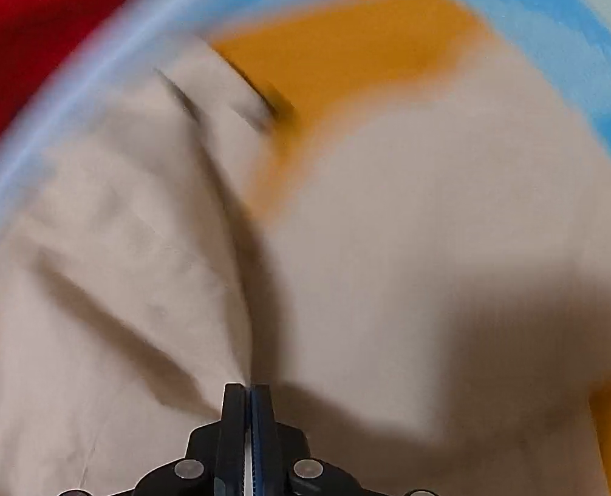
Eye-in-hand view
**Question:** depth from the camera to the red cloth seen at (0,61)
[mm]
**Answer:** Depth: 352mm.

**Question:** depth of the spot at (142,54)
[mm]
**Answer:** Depth: 348mm.

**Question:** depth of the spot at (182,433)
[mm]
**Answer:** Depth: 140mm.

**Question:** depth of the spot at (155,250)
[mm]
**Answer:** Depth: 173mm.

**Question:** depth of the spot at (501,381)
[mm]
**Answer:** Depth: 123mm.

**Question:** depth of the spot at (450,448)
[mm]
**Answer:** Depth: 121mm.

